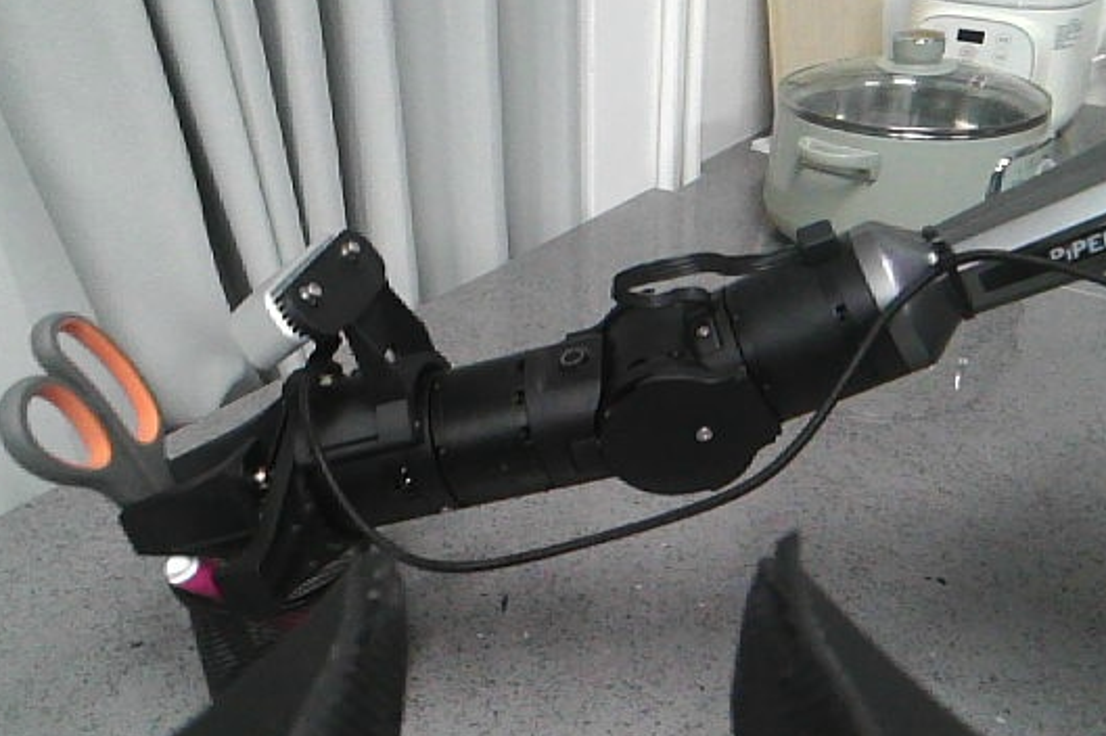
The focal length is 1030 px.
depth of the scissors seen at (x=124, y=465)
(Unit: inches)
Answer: 16.1 in
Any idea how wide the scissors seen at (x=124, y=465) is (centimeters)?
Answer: 5.7 cm
